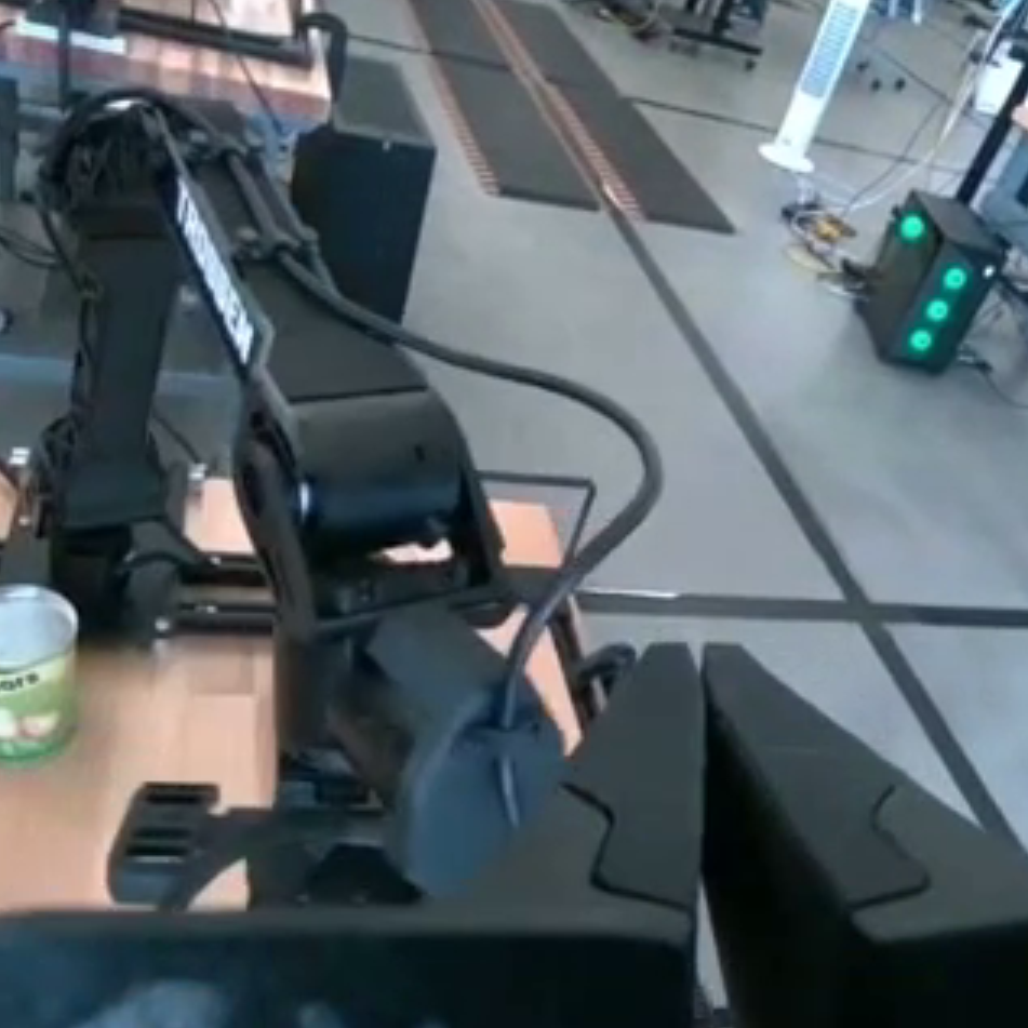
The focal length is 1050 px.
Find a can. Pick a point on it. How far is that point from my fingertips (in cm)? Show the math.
Where the fingertips would meet: at (683, 706), depth ≈ 10.9 cm
Can: at (17, 621), depth ≈ 64.6 cm
Ahead = object depth - fingertip depth = 64.6 - 10.9 = 53.7 cm
Right of the fingertips ≈ -36.0 cm
Down from the fingertips ≈ 4.0 cm
Straight-line distance = √(ahead² + right² + down²) = √(53.7² + (-36.0)² + 4.0²) = 64.8 cm
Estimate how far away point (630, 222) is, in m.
4.275
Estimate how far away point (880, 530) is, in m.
2.945
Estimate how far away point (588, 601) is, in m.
2.353
